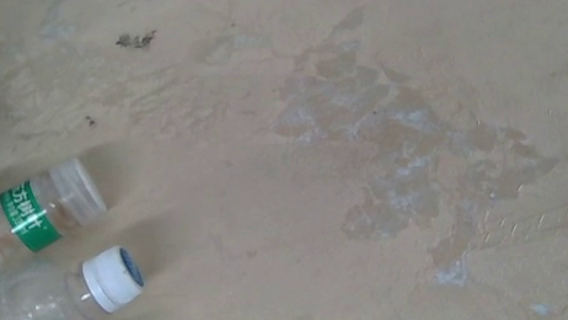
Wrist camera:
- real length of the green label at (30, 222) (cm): 3.9
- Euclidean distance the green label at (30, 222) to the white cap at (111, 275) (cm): 6.6
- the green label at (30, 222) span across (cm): 1.9
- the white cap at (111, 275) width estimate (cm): 2.6
